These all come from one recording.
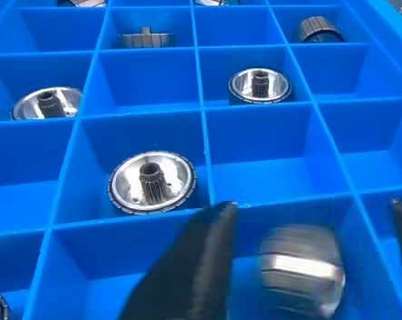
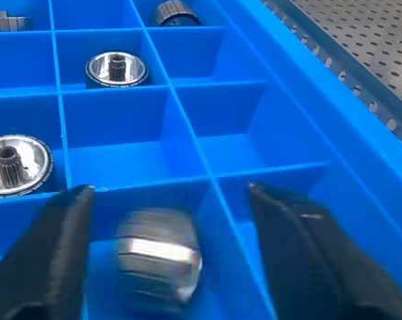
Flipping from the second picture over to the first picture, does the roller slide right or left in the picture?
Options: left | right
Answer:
right
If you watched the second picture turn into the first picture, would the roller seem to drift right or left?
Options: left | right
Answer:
right
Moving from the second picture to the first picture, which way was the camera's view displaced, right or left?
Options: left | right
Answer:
left
